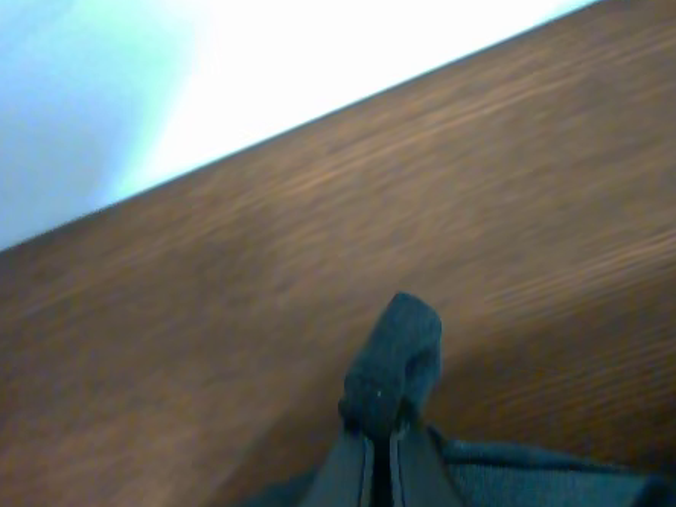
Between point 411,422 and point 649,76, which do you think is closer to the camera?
point 411,422

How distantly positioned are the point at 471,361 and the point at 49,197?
0.560 feet

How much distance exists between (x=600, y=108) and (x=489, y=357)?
0.093 metres

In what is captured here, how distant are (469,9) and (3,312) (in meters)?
0.217

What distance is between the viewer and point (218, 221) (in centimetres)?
19.5

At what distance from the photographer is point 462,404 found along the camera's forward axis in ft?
0.510

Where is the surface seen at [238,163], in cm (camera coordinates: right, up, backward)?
(-3.8, 3.5, -19.8)

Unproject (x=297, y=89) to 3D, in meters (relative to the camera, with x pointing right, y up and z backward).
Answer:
(-0.014, 0.060, -0.183)

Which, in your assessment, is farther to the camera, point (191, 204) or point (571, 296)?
point (191, 204)

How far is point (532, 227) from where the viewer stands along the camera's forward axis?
0.160 m

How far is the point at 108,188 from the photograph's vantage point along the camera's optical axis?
0.204 m

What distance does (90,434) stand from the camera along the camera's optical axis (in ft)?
0.631

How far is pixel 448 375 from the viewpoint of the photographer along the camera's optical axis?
0.520 feet

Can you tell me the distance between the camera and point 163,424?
18.5 cm

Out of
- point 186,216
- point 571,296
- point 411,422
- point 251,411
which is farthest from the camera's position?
point 186,216

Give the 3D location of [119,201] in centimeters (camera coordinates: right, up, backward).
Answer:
(-8.8, 2.1, -21.1)

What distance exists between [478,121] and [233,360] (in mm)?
123

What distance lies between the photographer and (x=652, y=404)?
0.139m

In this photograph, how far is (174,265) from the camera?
0.645ft

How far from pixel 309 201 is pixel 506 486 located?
0.116 m

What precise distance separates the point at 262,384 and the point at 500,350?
0.082m

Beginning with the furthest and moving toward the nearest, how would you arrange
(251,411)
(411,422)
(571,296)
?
(251,411) → (571,296) → (411,422)

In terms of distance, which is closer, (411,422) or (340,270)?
(411,422)
